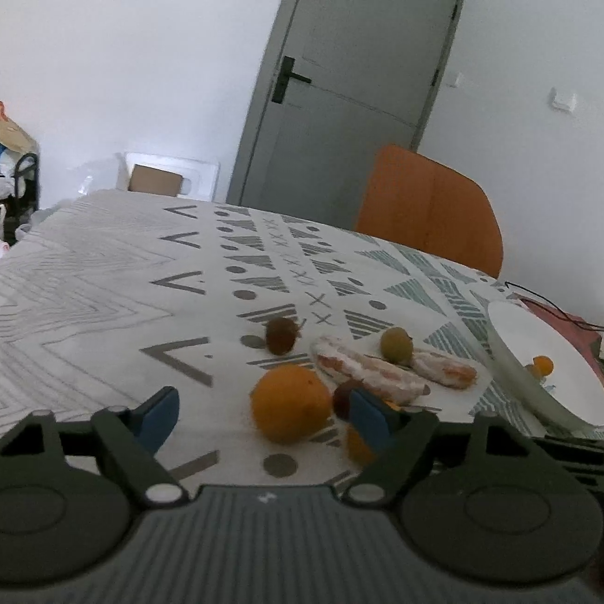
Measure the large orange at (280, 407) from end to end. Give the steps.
Real span ≈ 4.2 cm
Edges: (253, 421), (326, 385)
Span in pixels = sqrt((326 - 253)^2 + (421 - 385)^2) = 81 px
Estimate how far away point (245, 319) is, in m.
0.247
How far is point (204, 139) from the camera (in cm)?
142.4
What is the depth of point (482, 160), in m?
1.102
